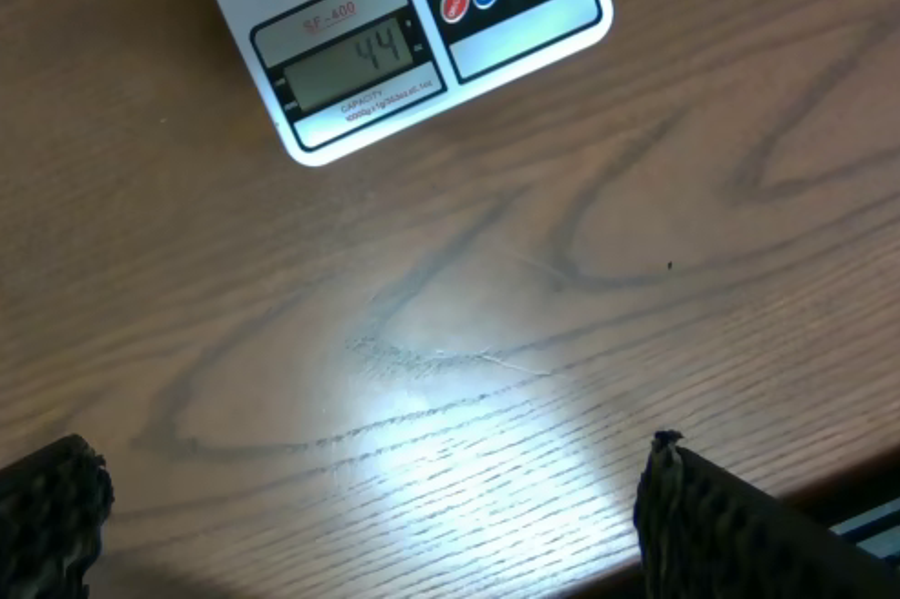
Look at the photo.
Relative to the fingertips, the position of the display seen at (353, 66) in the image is higher.
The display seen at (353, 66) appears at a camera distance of 24.9 cm.
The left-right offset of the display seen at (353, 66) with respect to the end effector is 1.0 cm to the left.
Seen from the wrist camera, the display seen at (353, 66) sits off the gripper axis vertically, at 4.0 cm up.
